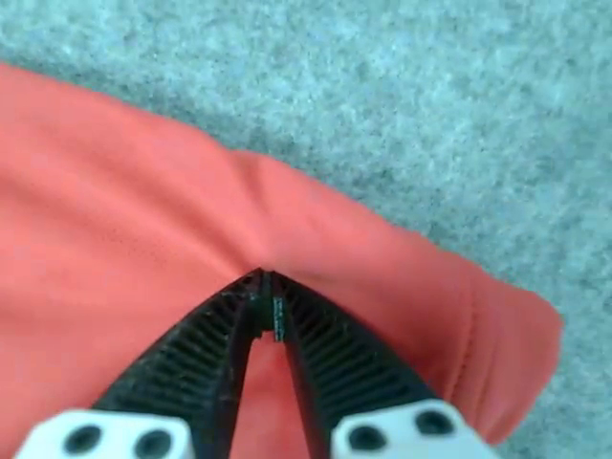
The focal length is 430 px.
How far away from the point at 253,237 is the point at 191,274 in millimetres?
20

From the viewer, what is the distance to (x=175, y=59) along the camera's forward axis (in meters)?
0.101

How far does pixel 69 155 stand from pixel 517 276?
118 mm

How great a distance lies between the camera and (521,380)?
12.0 centimetres

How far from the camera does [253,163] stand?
10.7 centimetres

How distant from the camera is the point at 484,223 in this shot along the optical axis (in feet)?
0.367

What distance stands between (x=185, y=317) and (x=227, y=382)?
20 millimetres

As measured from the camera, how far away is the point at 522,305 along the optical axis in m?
0.116

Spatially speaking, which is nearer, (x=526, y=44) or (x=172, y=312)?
(x=526, y=44)

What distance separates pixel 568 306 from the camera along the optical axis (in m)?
0.119

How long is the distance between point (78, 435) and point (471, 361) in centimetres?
9.5

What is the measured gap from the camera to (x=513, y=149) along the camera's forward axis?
0.348 feet

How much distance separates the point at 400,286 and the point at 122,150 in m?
0.078

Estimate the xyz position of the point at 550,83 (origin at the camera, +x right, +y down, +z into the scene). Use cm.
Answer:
(5.8, -3.2, 10.1)

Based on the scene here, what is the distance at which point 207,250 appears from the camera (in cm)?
11.5

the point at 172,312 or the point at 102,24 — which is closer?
the point at 102,24

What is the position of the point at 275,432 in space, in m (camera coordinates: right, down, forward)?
(-0.007, 0.062, 0.128)

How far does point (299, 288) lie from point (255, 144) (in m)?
0.039

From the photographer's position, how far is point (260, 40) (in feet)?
0.325

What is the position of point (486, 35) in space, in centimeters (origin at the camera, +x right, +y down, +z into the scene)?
(4.2, -4.2, 9.8)
